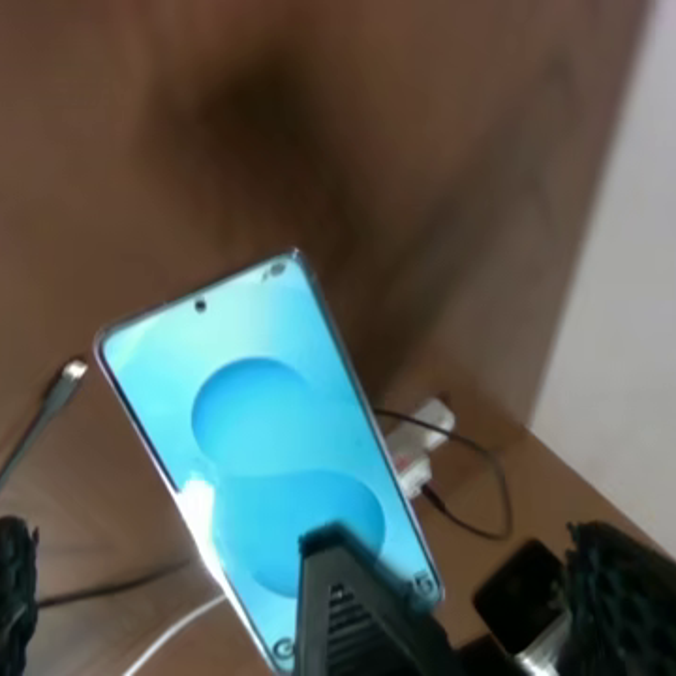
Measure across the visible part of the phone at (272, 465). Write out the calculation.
Physical size ≈ 6.7 cm
Edges: (179, 507), (372, 422)
Size in pixels = sqrt((372 - 179)^2 + (507 - 422)^2) = 211 px
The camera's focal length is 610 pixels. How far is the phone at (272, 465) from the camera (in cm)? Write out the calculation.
Depth = focal length * physical size / size in pixels = 610 * 6.7 / 211 = 19.4 cm
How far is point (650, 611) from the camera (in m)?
0.09
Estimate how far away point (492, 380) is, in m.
0.77
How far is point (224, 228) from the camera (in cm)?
31.8
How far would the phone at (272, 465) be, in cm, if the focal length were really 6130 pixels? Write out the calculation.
Depth = focal length * physical size / size in pixels = 6130 * 6.7 / 211 = 194.6 cm
